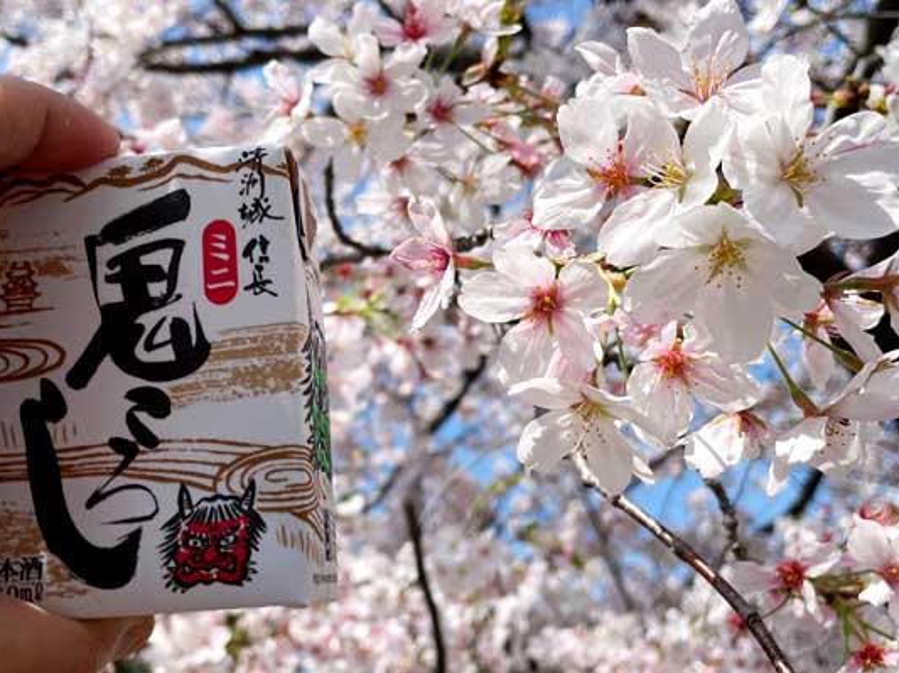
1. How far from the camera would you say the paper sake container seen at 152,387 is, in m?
about 0.309 m
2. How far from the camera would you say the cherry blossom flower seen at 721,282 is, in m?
about 0.276 m
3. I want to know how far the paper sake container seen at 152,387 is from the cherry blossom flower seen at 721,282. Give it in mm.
about 114 mm
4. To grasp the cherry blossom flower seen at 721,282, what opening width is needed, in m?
about 0.032 m
